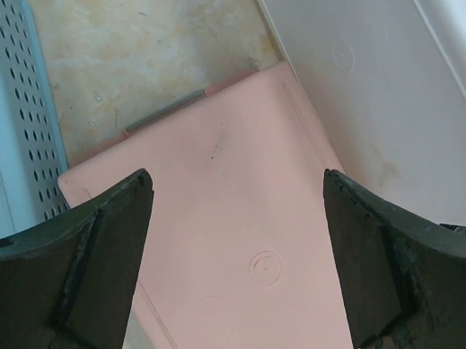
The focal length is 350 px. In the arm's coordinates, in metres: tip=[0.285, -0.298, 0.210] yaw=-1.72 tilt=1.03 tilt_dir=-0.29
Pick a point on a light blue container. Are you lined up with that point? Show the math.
Light blue container: at (4, 162)
Where the gripper would land if lowered straight down: (205, 182)
Gap right in the picture ≈ -0.130 m
Gap up in the picture ≈ 0.011 m
Picture right, in the arm's axes = (cos(yaw), sin(yaw)) = (cos(-1.72), sin(-1.72)) = (-0.149, -0.989)
Picture up, in the arm's axes = (-sin(yaw), cos(yaw)) = (0.989, -0.149)
Move = gap right × picture right + gap up × picture up = -0.130 × (-0.149, -0.989) + 0.011 × (0.989, -0.149) = (0.030, 0.127) m
Goal = tip + move = (0.285, -0.298) + (0.030, 0.127) = (0.315, -0.171) m
Distance to move = √(0.030² + 0.127²) = 0.130 m
Lined up (within 0.02 m)? 0.130 ≥ 0.02, so no
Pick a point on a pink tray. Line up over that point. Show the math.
Pink tray: at (238, 274)
Where the gripper would land if lowered straight down: (205, 182)
Gap right in the picture ≈ 0.026 m
Gap up in the picture ≈ -0.067 m
Picture right, in the arm's axes = (cos(yaw), sin(yaw)) = (cos(-1.72), sin(-1.72)) = (-0.149, -0.989)
Picture up, in the arm's axes = (-sin(yaw), cos(yaw)) = (0.989, -0.149)
Move = gap right × picture right + gap up × picture up = 0.026 × (-0.149, -0.989) + (-0.067) × (0.989, -0.149) = (-0.070, -0.016) m
Goal = tip + move = (0.285, -0.298) + (-0.070, -0.016) = (0.215, -0.314) m
Distance to move = √((-0.070)² + (-0.016)²) = 0.072 m
Lined up already (within 0.02 m)? 0.072 ≥ 0.02, so no
